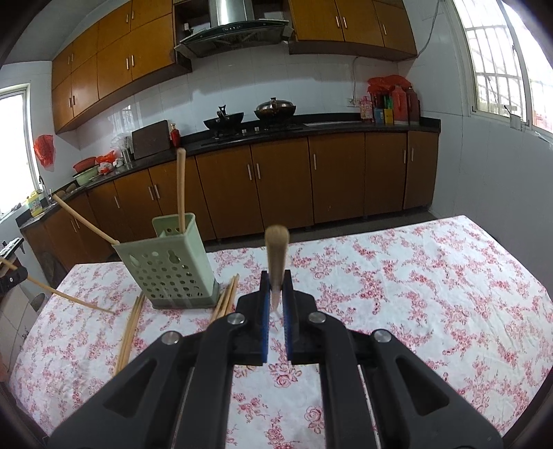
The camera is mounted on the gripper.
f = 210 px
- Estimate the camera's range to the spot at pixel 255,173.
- Roughly 1.38 metres from the viewpoint.
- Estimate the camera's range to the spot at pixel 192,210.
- Roughly 1.48 metres from the viewpoint.
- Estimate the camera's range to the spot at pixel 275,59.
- Roughly 1.45 metres from the viewpoint.
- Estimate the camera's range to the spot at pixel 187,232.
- Roughly 0.25 metres from the viewpoint.
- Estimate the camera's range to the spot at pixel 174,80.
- Roughly 1.45 metres from the viewpoint.
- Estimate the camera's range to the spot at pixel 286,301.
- Roughly 0.09 metres from the viewpoint.
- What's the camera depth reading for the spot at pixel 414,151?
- About 1.33 metres.
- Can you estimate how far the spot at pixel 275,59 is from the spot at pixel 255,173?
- Approximately 1.12 metres.
